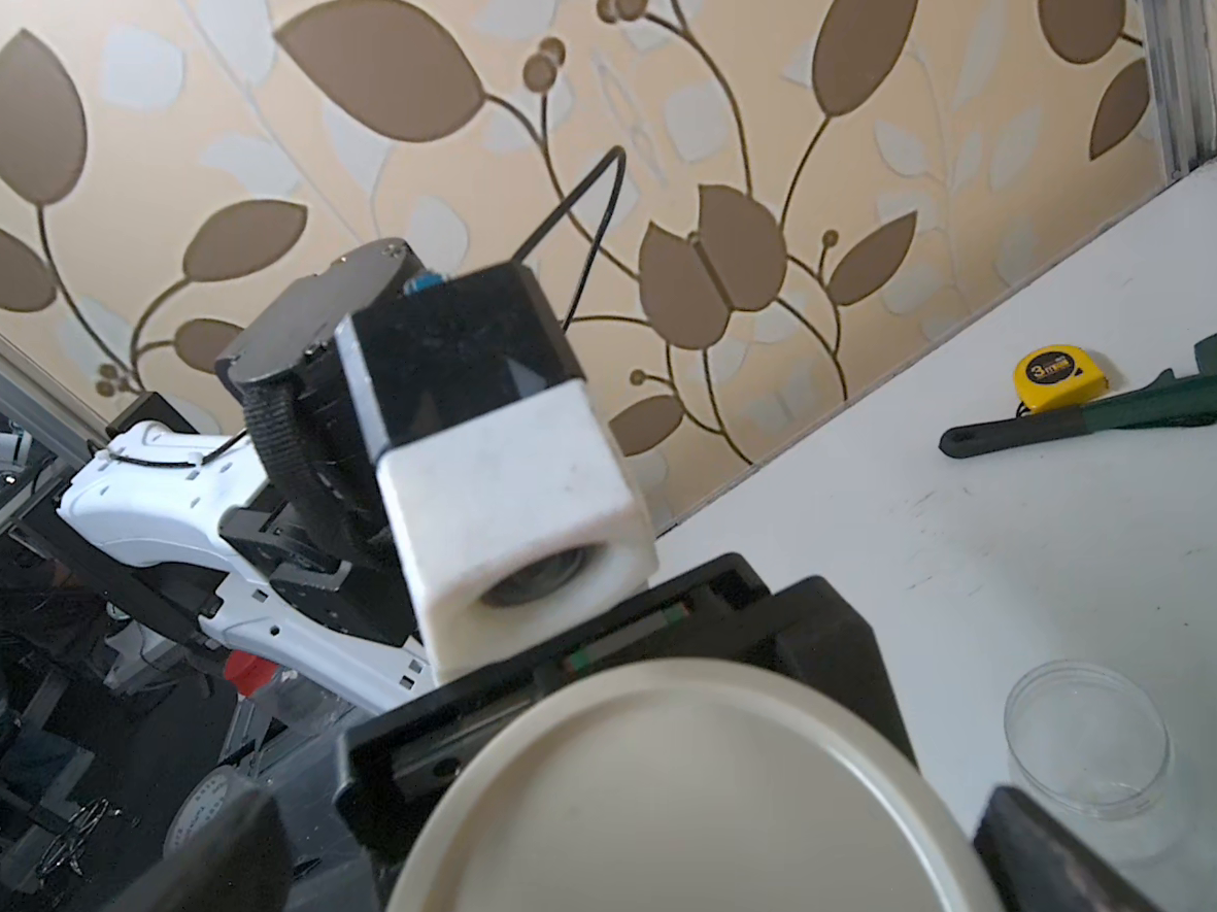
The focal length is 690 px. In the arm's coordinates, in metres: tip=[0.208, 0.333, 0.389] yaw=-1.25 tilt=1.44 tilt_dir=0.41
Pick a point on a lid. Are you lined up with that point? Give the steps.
Lid: pixel (684, 879)
Going straight down, the gripper lands at: (627, 834)
Error right in the picture ~ 0.007 m
Error up in the picture ~ -0.005 m
Picture right, in the arm's axes = (cos(yaw), sin(yaw)) = (cos(-1.25), sin(-1.25)) = (0.315, -0.949)
Picture up, in the arm's axes = (-sin(yaw), cos(yaw)) = (0.949, 0.315)
Move = error right * picture right + error up * picture up = 0.007 * (0.315, -0.949) + (-0.005) * (0.949, 0.315) = (-0.003, -0.008) m
Target = tip + move = (0.208, 0.333) + (-0.003, -0.008) = (0.205, 0.325) m
Distance to move = sqrt((-0.003)**2 + (-0.008)**2) = 0.009 m
Lined up (within 0.02 m)? 0.009 < 0.02, so yes
